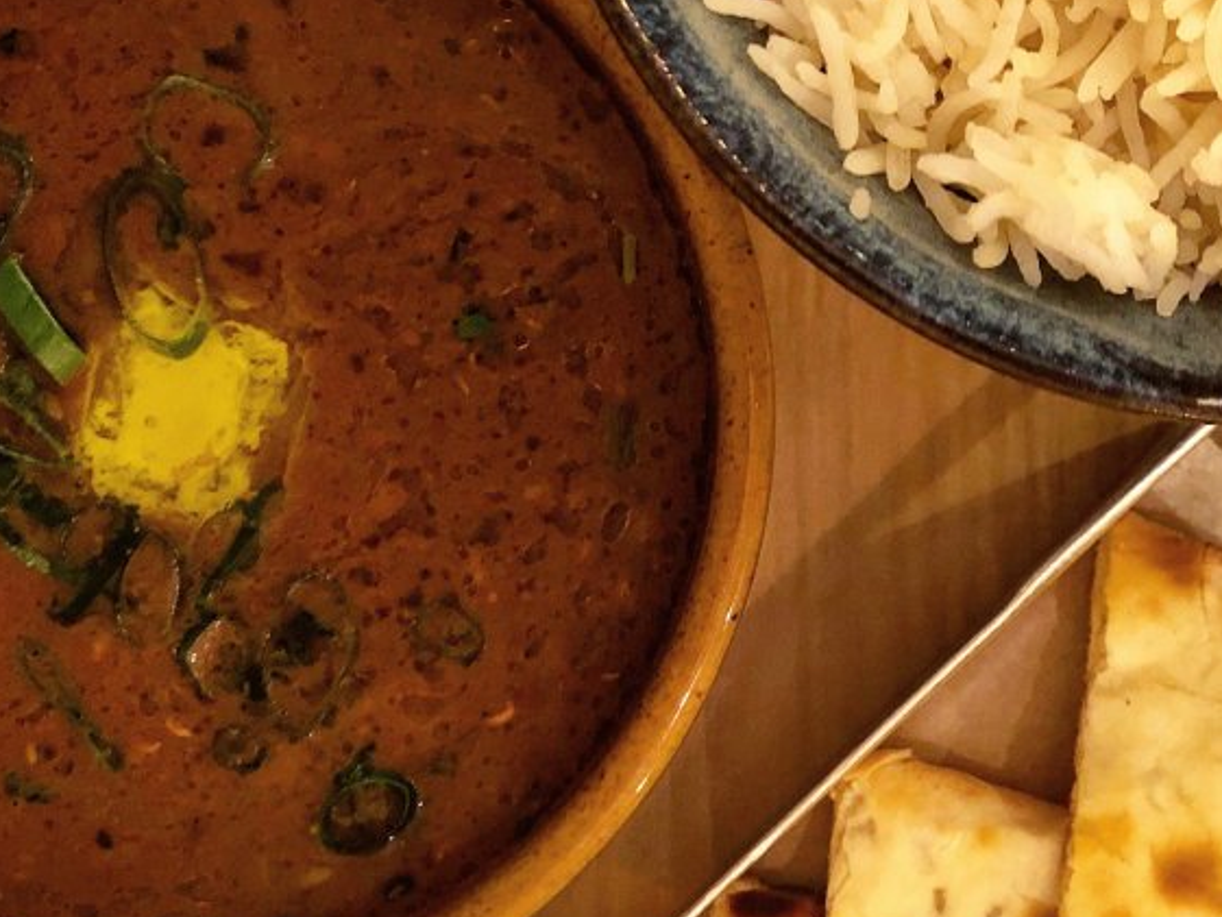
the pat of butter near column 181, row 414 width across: 0.02 m
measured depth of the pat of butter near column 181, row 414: 0.33 m
